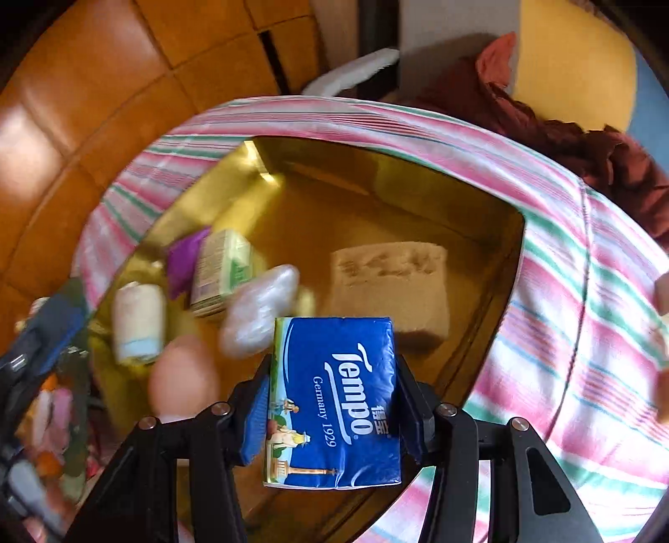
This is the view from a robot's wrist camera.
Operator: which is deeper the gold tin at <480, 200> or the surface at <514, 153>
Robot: The surface at <514, 153>.
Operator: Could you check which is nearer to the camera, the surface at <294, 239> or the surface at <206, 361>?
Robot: The surface at <206, 361>.
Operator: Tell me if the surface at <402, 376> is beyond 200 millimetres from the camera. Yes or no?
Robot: No.
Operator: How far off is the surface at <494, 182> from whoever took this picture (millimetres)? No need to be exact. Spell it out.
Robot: One hundred ninety-six millimetres.
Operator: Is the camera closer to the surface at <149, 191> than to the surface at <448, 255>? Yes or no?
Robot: No.
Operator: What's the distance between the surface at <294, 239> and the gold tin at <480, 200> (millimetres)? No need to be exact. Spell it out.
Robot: One hundred fifty millimetres.
